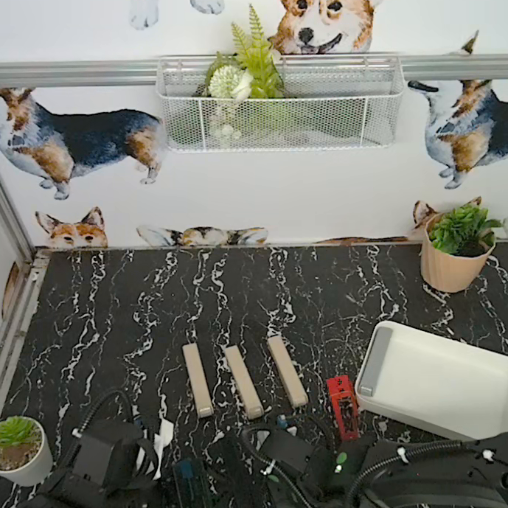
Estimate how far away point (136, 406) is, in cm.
99.0
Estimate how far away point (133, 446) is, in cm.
61.0
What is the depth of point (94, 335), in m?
1.092
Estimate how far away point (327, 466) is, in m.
0.688
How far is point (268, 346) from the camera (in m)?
1.051
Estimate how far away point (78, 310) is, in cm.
113.8
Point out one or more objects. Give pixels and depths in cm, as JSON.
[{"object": "black plier", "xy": [246, 499], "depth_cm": 88.0}, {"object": "small white potted succulent", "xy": [18, 450], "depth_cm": 84.8}, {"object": "beige plier", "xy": [201, 386], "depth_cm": 98.3}]
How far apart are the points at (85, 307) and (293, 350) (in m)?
0.440
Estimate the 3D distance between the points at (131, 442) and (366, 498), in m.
0.268
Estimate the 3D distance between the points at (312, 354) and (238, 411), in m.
0.184
